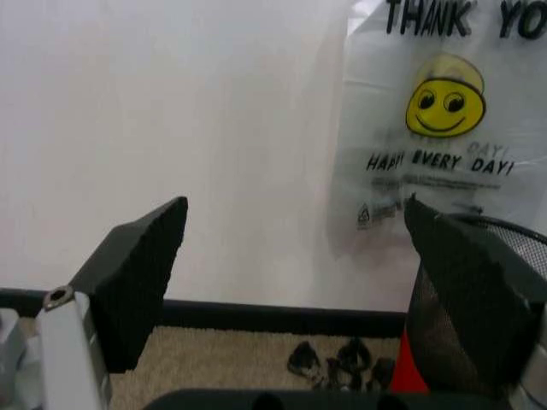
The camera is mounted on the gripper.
From the camera, how far is the black baseboard seen at (257, 315), in cm? Tell me briefly.
It's roughly 55 cm from the lens.
I'd like the distance from the camera to the trash bin seen at (513, 229). Give it in cm. Tell me briefly.
Roughly 40 cm from the viewpoint.
Would you say the spot at (267, 89) sits under 90 cm away from the camera? Write 1 for yes and 0 for no.
1
